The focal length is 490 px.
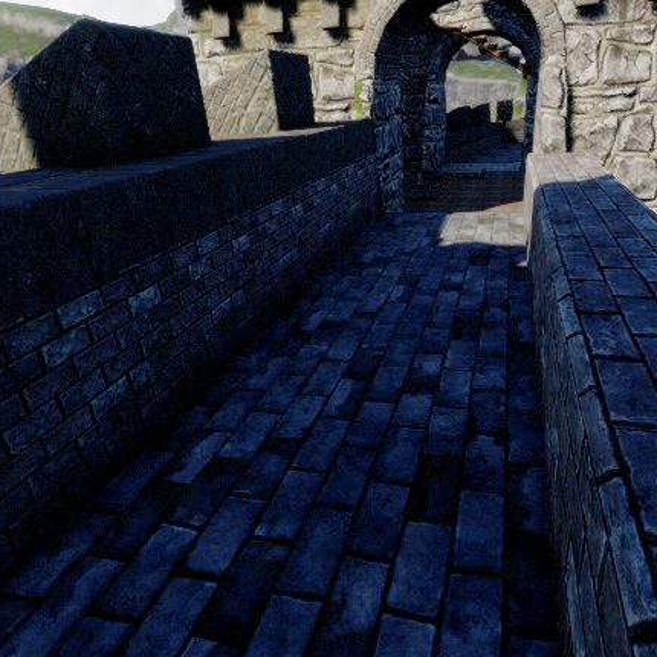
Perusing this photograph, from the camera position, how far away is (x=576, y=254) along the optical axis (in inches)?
122

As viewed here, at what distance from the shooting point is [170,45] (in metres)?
4.48

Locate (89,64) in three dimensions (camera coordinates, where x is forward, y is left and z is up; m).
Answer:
(3.76, 1.71, 1.93)

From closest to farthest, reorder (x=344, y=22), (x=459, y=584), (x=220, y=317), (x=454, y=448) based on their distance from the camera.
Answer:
(x=459, y=584), (x=454, y=448), (x=220, y=317), (x=344, y=22)

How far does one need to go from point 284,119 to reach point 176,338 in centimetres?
410

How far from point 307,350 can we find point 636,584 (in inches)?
141

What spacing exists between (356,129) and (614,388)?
678cm

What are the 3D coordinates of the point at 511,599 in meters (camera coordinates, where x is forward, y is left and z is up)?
(2.15, -0.83, -1.22)

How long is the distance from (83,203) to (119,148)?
131cm

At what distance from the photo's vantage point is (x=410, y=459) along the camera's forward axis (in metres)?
3.03

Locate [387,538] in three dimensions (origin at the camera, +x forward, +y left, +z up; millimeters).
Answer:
(2539, -318, -1084)

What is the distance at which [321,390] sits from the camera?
388 centimetres

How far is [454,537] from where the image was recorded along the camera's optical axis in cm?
249

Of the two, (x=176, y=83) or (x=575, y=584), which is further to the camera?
(x=176, y=83)

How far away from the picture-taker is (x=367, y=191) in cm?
832

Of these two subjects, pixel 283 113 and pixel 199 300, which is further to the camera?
pixel 283 113

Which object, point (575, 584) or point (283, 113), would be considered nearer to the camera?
point (575, 584)

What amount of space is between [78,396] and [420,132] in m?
15.2

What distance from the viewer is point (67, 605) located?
97.3 inches

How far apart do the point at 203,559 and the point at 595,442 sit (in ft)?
6.58

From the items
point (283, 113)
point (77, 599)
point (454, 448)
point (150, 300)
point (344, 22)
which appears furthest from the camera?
point (344, 22)

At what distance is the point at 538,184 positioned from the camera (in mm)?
5393

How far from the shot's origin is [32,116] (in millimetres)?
4120
